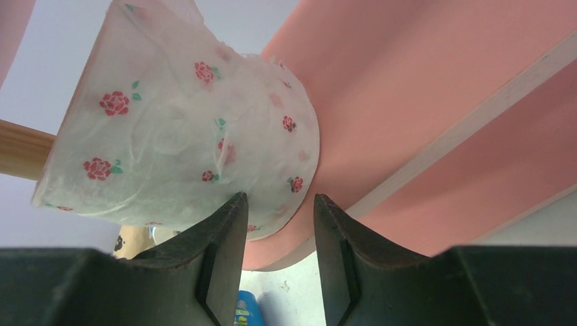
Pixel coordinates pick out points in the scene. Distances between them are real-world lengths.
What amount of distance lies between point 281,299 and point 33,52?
54.0 cm

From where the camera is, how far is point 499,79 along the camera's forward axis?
0.366 ft

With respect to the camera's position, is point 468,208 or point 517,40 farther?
point 468,208

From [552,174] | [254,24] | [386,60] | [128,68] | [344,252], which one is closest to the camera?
[344,252]

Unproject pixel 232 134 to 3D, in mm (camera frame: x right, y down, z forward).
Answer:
(-26, -14, 140)

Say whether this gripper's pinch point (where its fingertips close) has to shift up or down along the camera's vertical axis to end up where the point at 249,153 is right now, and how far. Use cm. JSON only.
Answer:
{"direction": "up", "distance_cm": 2.3}

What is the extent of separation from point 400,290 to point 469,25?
0.128m

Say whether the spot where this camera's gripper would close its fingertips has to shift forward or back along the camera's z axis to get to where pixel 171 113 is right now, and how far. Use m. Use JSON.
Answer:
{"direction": "back", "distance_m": 0.027}

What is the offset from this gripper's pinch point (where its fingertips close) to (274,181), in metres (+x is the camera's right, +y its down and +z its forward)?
(-0.003, -0.008, 0.009)

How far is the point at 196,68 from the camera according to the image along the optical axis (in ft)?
0.434

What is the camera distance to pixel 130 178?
0.121 metres

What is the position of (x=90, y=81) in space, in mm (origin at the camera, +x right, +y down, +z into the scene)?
(-69, -29, 103)

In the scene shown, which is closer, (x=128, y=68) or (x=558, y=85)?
(x=128, y=68)

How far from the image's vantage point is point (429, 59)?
0.136 m

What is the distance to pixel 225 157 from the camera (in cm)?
13.9

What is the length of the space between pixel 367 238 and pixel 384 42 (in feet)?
0.384

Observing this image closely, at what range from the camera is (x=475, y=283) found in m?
0.032

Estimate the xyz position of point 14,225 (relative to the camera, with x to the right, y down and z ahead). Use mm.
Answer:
(-623, 144, 669)

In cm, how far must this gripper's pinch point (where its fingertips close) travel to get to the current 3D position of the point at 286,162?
2.1

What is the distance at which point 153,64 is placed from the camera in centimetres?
11.6

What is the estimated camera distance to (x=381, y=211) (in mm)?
313

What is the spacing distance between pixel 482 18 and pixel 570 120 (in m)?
0.164

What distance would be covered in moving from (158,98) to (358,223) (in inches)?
3.60

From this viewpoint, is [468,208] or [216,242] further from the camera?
[468,208]

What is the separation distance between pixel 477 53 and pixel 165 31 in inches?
5.11

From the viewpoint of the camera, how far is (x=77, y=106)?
0.102 m

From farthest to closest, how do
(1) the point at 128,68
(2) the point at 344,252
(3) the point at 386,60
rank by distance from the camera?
1. (3) the point at 386,60
2. (1) the point at 128,68
3. (2) the point at 344,252
